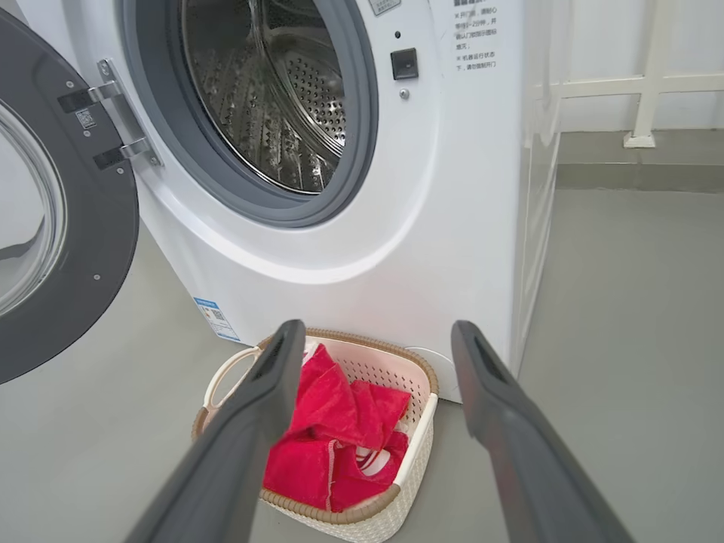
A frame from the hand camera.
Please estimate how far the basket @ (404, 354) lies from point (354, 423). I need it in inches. 4.3in
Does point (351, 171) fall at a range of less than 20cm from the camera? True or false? false
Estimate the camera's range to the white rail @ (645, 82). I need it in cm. 85.1cm
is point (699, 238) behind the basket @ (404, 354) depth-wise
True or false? true
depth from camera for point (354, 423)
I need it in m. 0.427m
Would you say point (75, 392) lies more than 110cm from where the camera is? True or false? false
